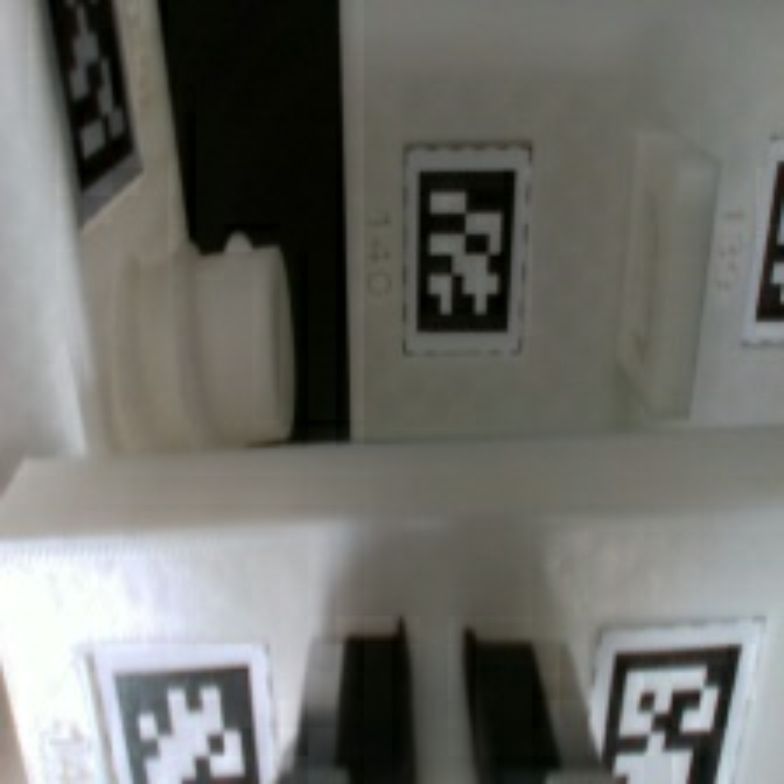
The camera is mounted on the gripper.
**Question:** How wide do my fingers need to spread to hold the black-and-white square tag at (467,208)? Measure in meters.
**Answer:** 0.024 metres.

